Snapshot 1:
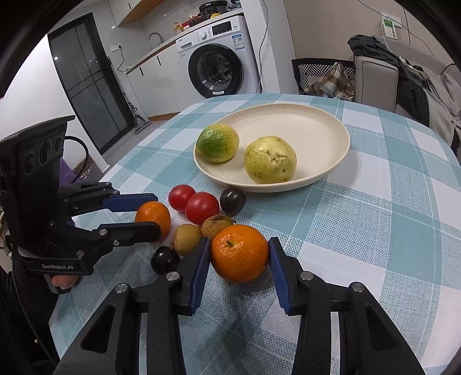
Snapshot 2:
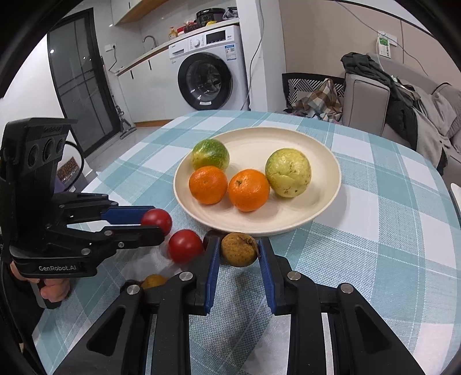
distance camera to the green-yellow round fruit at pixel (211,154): 193 millimetres
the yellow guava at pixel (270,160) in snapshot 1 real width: 48 millimetres
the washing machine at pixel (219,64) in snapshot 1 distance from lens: 1174 millimetres
